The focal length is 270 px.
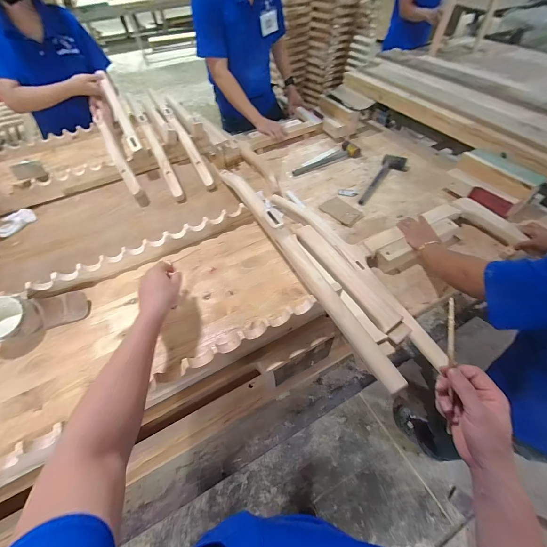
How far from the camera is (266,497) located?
1.096 metres

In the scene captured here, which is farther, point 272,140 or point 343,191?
point 272,140

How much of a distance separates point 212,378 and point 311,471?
91.1 cm

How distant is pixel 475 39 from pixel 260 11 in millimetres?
1492

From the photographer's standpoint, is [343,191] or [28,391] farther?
[343,191]

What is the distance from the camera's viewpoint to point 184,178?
2.930 ft

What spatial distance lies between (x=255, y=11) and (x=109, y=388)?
1.401m

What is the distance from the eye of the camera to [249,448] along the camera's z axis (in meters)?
0.573

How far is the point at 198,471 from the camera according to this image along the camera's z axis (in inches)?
21.94

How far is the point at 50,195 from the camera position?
0.860 meters

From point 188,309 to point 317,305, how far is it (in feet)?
0.892

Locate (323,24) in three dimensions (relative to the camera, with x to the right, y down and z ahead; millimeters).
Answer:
(393, -1956, 2123)

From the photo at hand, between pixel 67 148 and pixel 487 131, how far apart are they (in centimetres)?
155.6

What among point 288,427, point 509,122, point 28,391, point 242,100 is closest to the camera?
point 28,391

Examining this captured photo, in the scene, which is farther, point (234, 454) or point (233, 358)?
point (234, 454)

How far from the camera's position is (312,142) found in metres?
1.281

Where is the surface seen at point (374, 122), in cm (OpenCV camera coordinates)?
(51.1, -77.0, 137.6)

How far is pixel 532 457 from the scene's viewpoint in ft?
2.125

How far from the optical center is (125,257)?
0.639 meters

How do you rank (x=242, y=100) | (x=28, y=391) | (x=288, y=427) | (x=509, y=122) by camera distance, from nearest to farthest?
(x=28, y=391) < (x=288, y=427) < (x=509, y=122) < (x=242, y=100)

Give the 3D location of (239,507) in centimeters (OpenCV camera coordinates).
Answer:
(-13.6, 92.9, 107.6)

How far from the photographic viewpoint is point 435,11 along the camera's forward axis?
145.3 centimetres

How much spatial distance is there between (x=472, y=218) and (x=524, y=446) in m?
0.654
